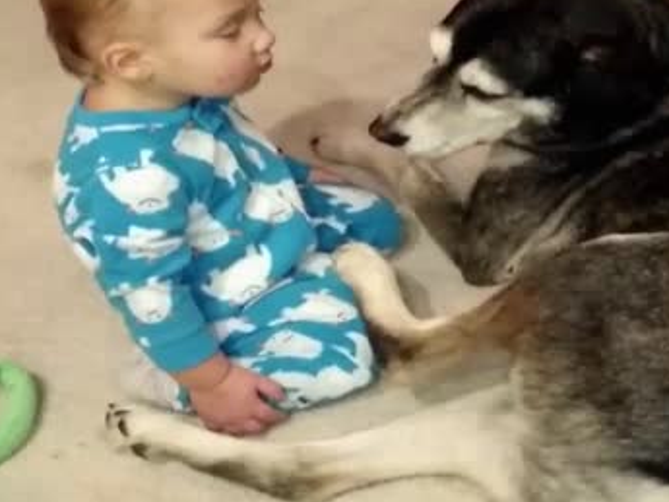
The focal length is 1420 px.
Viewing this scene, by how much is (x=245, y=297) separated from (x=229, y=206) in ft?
0.24

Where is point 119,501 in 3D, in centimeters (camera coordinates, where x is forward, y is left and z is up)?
(111, 17, -20)

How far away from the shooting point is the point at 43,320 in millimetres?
1210

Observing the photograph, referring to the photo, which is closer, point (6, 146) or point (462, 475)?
point (462, 475)

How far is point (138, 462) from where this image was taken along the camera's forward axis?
3.69 feet

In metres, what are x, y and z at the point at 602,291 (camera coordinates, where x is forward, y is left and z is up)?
(1.05, -0.20, -0.03)

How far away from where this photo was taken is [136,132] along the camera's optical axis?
3.53 feet

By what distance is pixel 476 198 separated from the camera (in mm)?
1176

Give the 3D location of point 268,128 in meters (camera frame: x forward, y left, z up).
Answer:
(1.22, 0.06, 0.11)

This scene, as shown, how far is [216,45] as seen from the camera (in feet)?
3.57

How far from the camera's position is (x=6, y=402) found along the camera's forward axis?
1165mm

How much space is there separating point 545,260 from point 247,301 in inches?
9.3

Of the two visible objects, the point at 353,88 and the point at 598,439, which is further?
the point at 353,88

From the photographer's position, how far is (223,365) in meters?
1.10

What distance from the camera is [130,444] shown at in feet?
3.70

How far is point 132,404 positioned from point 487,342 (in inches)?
11.5

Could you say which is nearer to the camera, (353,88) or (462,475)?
(462,475)

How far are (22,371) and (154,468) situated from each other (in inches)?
5.8

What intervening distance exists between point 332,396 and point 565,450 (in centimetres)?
19

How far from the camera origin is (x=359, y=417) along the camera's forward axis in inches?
43.4

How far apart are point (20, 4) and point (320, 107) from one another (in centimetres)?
31
